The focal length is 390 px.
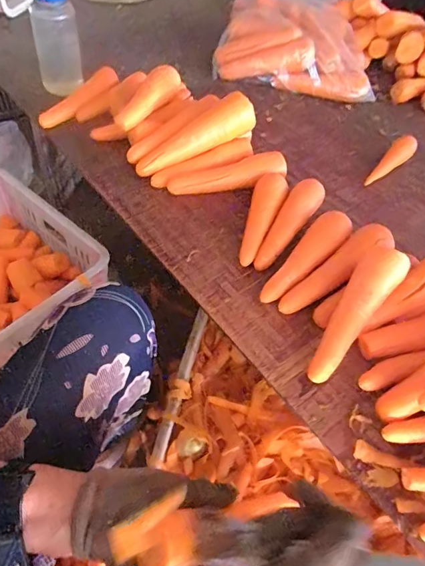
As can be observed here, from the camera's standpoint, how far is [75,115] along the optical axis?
2.510ft

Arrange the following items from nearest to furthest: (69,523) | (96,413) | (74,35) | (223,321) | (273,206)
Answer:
(69,523)
(96,413)
(223,321)
(273,206)
(74,35)

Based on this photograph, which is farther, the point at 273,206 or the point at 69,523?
the point at 273,206

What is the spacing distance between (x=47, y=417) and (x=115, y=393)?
0.070 meters

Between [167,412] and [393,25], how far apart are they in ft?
3.295

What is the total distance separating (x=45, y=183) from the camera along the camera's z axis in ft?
3.484

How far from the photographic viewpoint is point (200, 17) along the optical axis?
1.228 metres

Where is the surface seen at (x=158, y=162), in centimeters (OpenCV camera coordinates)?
(-9.1, -19.3, 66.3)

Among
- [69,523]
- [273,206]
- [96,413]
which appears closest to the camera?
[69,523]

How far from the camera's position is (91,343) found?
37.3 centimetres

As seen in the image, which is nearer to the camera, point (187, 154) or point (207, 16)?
point (187, 154)

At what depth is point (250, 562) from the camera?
0.872 feet

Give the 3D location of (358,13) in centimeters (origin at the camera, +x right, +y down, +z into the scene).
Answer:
(34.7, -64.5, 106.6)

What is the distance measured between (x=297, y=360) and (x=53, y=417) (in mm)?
304

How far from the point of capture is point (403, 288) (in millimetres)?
529

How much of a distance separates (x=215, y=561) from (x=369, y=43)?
112.2 cm

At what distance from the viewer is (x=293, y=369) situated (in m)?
0.499

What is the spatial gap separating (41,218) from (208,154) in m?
0.347

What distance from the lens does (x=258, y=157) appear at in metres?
0.680

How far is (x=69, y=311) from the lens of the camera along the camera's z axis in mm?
388

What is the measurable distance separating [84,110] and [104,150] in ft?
0.875

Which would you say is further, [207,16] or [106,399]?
[207,16]

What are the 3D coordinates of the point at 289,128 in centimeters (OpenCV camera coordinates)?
(15.0, -30.5, 84.7)
